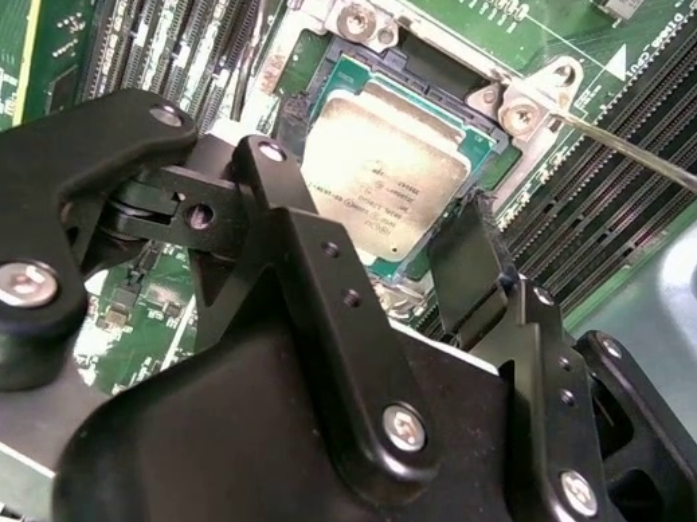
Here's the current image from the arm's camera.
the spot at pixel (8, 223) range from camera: 0.066 m
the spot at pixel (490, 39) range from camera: 0.125 m
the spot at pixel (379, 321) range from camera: 0.082 m
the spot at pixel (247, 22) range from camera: 0.124 m
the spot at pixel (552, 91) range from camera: 0.131 m
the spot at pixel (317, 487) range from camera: 0.062 m
